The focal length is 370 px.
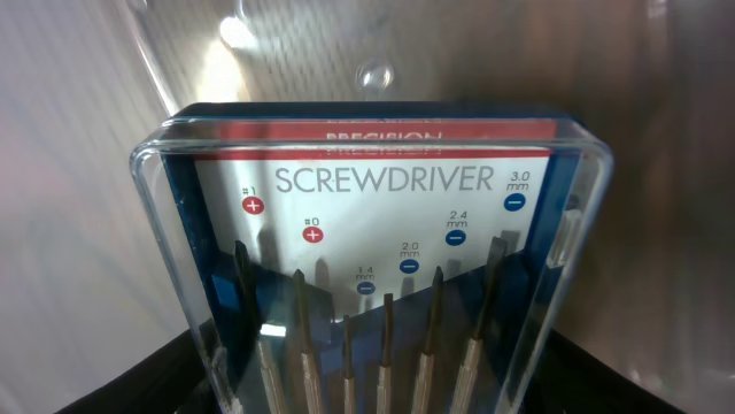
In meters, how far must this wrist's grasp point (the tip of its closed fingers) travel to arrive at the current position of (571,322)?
0.094

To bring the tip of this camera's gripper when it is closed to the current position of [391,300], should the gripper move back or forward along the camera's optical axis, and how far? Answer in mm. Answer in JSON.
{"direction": "back", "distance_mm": 22}

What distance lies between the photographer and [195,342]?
0.249ft

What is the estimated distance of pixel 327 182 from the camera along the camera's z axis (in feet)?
0.199

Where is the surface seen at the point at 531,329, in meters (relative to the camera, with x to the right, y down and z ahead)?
(0.031, 0.023, 0.068)

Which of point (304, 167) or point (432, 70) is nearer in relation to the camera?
point (304, 167)

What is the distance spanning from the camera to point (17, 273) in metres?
0.199

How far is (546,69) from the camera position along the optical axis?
112 mm

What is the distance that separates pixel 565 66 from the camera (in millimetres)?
111

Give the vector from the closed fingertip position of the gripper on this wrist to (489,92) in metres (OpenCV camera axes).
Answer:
(0.040, -0.070, 0.022)

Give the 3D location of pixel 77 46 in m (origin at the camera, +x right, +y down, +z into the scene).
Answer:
(-0.110, -0.061, 0.142)

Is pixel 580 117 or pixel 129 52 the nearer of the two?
pixel 580 117

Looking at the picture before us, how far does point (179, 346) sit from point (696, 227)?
0.154 metres

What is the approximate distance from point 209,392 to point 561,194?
82 mm

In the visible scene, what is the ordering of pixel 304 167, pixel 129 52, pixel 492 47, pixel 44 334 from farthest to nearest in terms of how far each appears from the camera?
1. pixel 44 334
2. pixel 129 52
3. pixel 492 47
4. pixel 304 167

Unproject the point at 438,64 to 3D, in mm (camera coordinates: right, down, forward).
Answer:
(23, -45, 118)

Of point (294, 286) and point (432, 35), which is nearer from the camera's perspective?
point (294, 286)

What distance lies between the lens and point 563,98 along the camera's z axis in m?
0.114

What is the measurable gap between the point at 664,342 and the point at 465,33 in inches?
5.27

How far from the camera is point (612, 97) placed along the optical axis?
11.1 centimetres

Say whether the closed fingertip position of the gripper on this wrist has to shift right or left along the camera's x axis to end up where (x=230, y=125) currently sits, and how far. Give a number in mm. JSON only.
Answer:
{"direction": "left", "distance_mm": 20}

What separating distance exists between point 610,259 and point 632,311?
0.94 inches

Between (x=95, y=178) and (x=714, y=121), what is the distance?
22.9cm

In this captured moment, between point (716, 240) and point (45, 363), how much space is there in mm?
338

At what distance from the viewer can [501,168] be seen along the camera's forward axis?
0.197 ft

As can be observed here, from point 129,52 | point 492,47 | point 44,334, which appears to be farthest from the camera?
point 44,334

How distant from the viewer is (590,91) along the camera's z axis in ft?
0.366
